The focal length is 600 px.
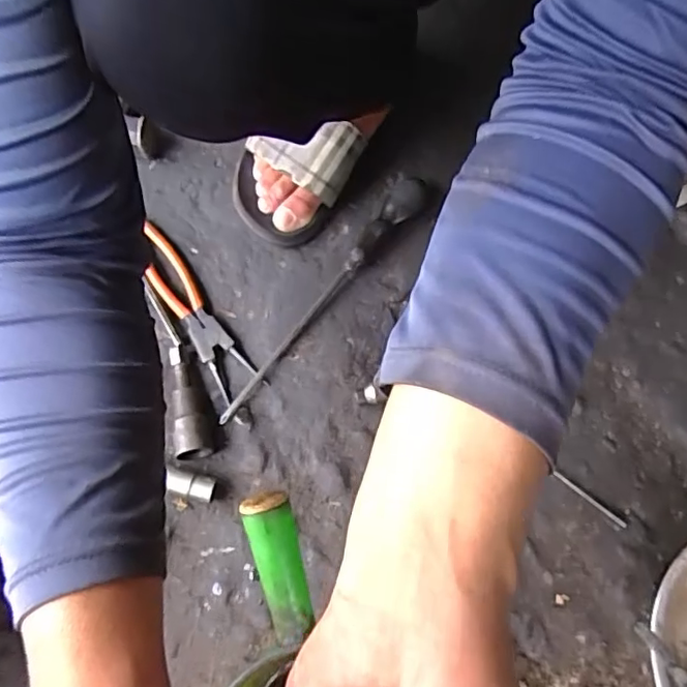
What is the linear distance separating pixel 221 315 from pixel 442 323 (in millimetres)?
386

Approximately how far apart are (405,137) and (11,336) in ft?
1.54

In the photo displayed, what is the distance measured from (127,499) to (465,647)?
15.6cm

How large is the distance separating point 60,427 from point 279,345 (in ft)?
1.02

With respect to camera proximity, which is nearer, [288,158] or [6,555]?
[6,555]

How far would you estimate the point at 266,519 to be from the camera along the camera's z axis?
399 millimetres

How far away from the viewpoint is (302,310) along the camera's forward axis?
574mm

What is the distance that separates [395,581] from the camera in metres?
0.19

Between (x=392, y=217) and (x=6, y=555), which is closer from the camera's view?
(x=6, y=555)

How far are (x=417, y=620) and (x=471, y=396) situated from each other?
74mm

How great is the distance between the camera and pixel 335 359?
1.854 feet

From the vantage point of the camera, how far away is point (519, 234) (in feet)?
0.78

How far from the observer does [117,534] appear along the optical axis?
24.9 centimetres

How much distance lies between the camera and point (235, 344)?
56.7 centimetres

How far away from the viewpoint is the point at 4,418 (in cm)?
26.5

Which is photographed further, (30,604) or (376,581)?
(30,604)

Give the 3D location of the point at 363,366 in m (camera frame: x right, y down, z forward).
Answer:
(0.019, 0.022, 0.563)

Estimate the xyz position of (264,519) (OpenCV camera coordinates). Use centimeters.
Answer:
(-5.3, 11.7, 39.9)

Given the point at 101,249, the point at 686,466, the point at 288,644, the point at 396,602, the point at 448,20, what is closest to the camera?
the point at 396,602

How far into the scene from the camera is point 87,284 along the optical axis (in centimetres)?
30.2

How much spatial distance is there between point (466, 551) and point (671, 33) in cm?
20.6

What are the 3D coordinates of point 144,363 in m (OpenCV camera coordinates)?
(-0.105, 0.011, 0.315)

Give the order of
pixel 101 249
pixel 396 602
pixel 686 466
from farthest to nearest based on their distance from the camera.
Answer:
1. pixel 686 466
2. pixel 101 249
3. pixel 396 602
